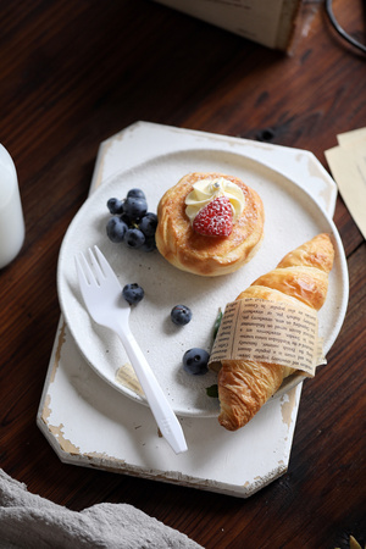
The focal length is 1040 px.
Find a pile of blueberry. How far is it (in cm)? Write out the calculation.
Location: (132, 221)
Edge pixels: (123, 199), (144, 250)
Size in the image = √((144 − 123)² + (250 − 199)²) = 55 px
Actual size ≈ 3.8 cm
Distance from the camera = focal length × actual size ÷ size in the image = 1040 × 3.8 ÷ 55 = 71.9 cm
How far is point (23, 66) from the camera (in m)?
0.81
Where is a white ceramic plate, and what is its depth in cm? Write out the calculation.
Location: (184, 286)
Edge pixels: (75, 339), (314, 203)
Size in the image = √((314 − 75)² + (339 − 203)²) = 275 px
Actual size ≈ 19.1 cm
Distance from the camera = focal length × actual size ÷ size in the image = 1040 × 19.1 ÷ 275 = 72.2 cm
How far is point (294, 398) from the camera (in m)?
0.70
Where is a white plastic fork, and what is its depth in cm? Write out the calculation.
Location: (117, 320)
Edge pixels: (83, 254), (181, 452)
Size in the image = √((181 − 83)² + (452 − 254)²) = 221 px
Actual size ≈ 14.9 cm
Distance from the camera = focal length × actual size ÷ size in the image = 1040 × 14.9 ÷ 221 = 70.1 cm
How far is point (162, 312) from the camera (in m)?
0.72
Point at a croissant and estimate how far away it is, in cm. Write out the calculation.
Location: (275, 288)
Edge pixels: (226, 427), (321, 234)
Size in the image = √((321 − 226)² + (427 − 234)²) = 215 px
Actual size ≈ 13.9 cm
Distance from the camera = focal length × actual size ÷ size in the image = 1040 × 13.9 ÷ 215 = 67.2 cm
